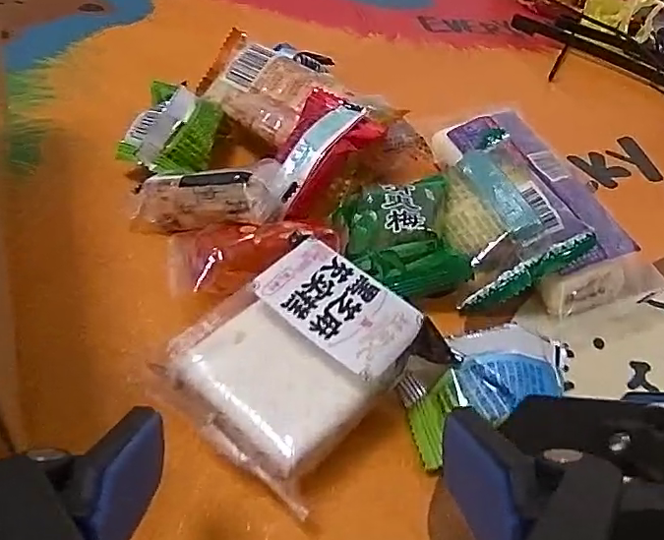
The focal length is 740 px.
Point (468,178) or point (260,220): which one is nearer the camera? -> point (260,220)
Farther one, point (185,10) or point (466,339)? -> point (185,10)
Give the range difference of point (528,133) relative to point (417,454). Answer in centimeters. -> 12.0
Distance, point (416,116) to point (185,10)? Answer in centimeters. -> 17.9
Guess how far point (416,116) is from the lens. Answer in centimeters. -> 40.5
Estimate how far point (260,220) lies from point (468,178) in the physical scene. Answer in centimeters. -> 9.4
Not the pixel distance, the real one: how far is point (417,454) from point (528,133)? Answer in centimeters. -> 18.8
